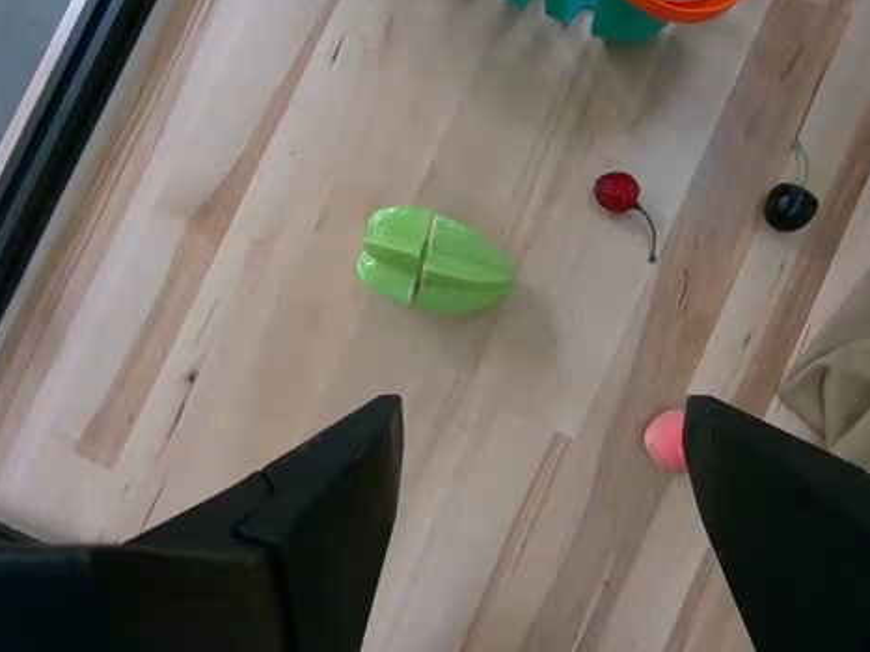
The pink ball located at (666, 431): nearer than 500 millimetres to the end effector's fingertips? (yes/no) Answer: Yes
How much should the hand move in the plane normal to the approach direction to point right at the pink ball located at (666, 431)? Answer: 73 millimetres to the right, then 101 millimetres down
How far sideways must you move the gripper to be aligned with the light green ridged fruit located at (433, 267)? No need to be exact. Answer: 44 millimetres to the left
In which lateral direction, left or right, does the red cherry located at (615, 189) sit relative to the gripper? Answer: Right
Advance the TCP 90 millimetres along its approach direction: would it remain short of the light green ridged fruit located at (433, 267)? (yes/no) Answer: Yes
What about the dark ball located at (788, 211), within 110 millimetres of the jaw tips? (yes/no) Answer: No
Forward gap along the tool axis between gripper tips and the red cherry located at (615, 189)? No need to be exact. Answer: About 224 millimetres
